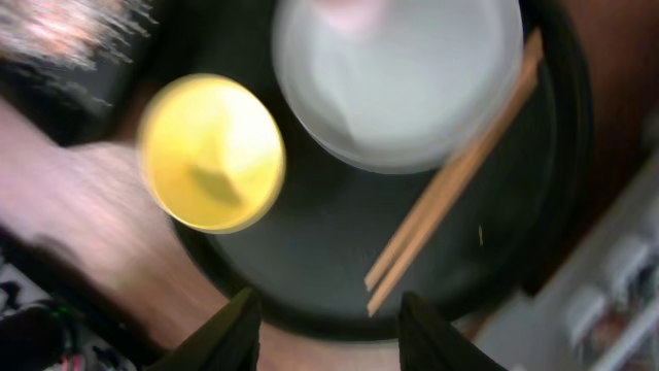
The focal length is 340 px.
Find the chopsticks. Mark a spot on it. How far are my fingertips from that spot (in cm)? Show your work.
Where the fingertips would meet: pixel (325, 306), depth: about 9.5 cm
Chopsticks: pixel (452, 168), depth: about 27.7 cm
Forward = object depth - fingertip depth = 27.7 - 9.5 = 18.2 cm
Right of the fingertips: about 10.5 cm
Down from the fingertips: about -4.8 cm
Straight-line distance = sqrt(forward^2 + right^2 + down^2) = sqrt(18.2^2 + 10.5^2 + (-4.8)^2) = 21.6 cm
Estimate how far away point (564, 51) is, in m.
0.247
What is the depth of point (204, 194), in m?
0.298
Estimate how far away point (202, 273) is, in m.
0.333
